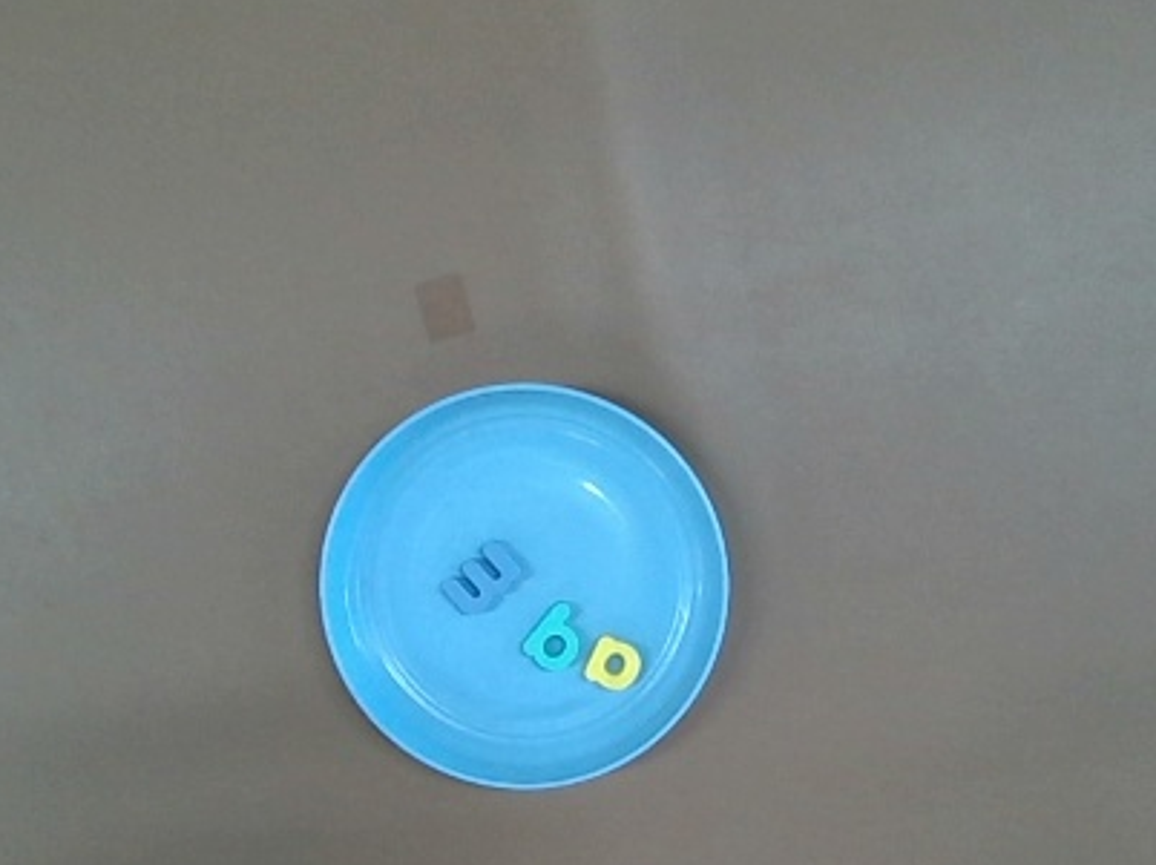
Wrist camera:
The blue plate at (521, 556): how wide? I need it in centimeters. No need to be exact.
20 centimeters.
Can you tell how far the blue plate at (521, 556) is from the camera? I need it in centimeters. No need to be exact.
56 centimeters.
